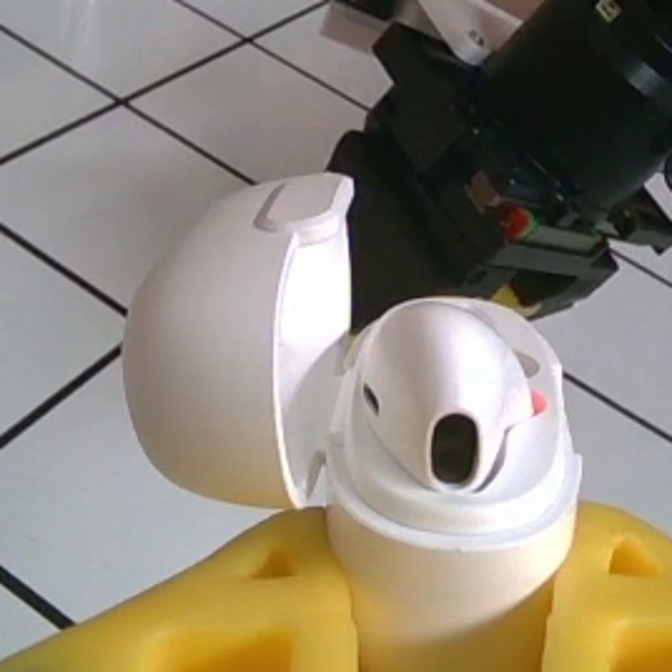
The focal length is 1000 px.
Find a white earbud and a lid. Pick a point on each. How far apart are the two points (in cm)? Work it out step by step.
White earbud: at (442, 389), depth ≈ 7.4 cm
Lid: at (241, 314), depth ≈ 7.4 cm
Difference across the image ≈ 1.6 cm
Depth difference = 7.4 − 7.4 = 0.0 cm
Total distance = √(difference across the image² + depth difference²) = √(1.6² + 0.0²) = 1.6 cm
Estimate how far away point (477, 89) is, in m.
0.275
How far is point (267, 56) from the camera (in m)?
0.529
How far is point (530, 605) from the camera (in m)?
0.076
